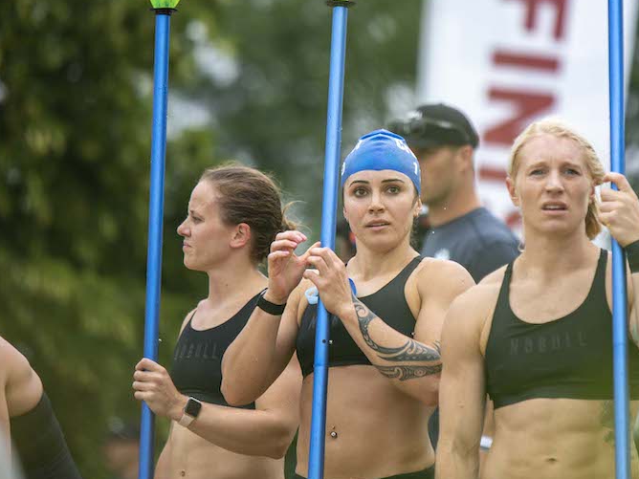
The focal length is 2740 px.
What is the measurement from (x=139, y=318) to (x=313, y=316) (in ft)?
51.0

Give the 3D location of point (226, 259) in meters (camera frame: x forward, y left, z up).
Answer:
(9.94, 0.34, -0.07)

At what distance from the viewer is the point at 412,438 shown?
906 centimetres

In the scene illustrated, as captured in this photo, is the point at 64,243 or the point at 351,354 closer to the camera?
the point at 351,354

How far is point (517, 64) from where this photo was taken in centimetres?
1995

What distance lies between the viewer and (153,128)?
32.0ft

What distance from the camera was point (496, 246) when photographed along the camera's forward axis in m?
11.5

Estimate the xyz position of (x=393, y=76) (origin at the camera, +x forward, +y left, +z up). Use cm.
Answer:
(4953, -134, 294)

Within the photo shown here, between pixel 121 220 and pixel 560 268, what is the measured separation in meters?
16.2

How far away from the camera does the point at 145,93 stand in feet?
94.2

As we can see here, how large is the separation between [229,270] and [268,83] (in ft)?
135

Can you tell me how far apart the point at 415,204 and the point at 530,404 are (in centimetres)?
134

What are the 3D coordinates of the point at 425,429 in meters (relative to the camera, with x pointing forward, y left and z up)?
(9.20, -0.35, -0.64)

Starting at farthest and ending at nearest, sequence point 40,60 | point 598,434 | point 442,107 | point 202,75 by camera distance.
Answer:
point 202,75 → point 40,60 → point 442,107 → point 598,434

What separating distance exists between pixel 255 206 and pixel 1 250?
41.5 ft

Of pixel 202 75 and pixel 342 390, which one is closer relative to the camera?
pixel 342 390

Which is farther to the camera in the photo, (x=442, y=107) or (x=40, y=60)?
(x=40, y=60)

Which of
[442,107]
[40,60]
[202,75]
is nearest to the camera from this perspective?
[442,107]

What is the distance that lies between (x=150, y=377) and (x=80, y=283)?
46.7 feet

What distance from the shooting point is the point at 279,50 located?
50919mm

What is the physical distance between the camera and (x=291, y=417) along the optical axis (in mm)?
9426

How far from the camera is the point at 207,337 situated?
9.73 metres

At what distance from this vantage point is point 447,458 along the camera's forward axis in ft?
27.6
